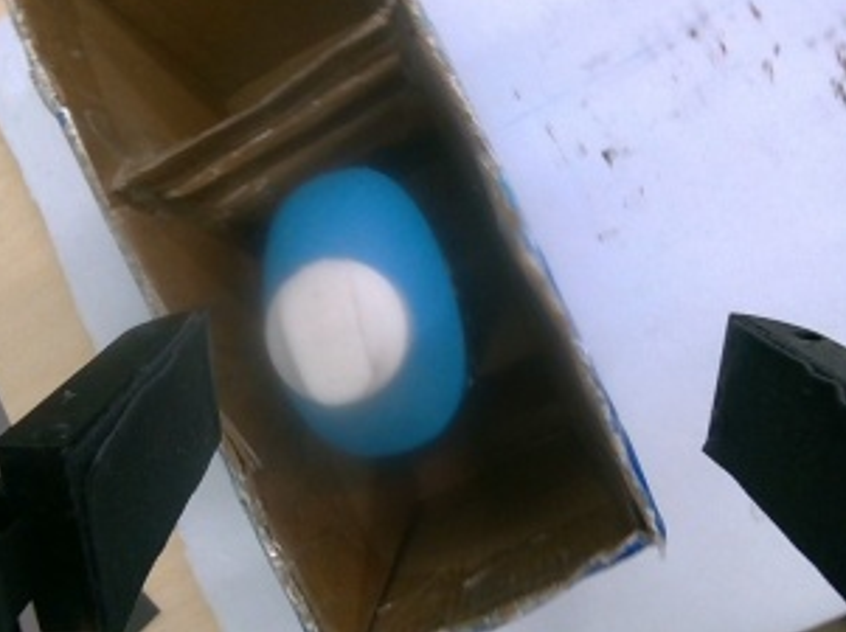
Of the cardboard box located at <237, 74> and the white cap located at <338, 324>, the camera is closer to the white cap.
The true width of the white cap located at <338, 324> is 0.03 m.
